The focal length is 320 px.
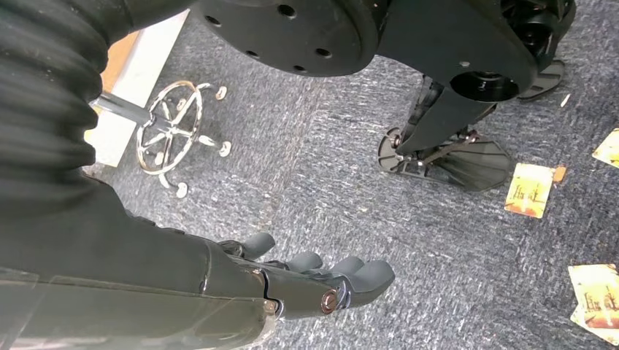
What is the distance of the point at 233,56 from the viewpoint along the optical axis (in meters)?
1.140

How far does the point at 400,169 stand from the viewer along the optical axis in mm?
655

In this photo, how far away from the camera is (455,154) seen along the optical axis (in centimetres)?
59.3

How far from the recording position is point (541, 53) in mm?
201

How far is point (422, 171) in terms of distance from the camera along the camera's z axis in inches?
24.87

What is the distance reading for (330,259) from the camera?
712mm
